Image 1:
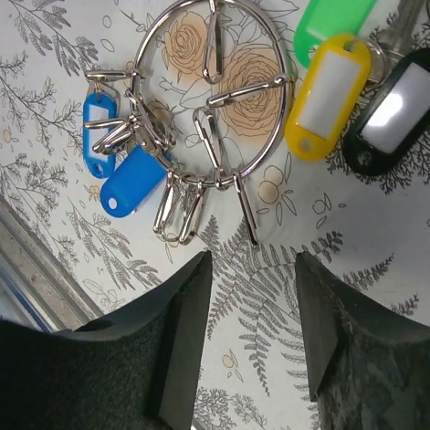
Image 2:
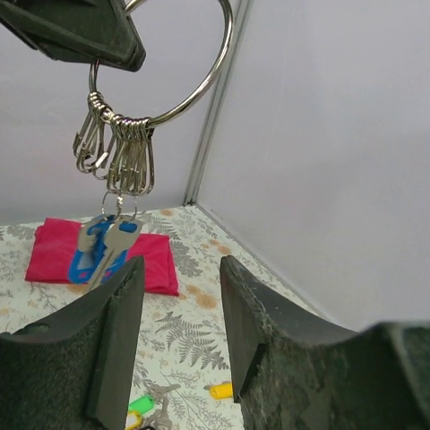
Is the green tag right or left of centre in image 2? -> left
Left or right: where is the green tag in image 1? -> right
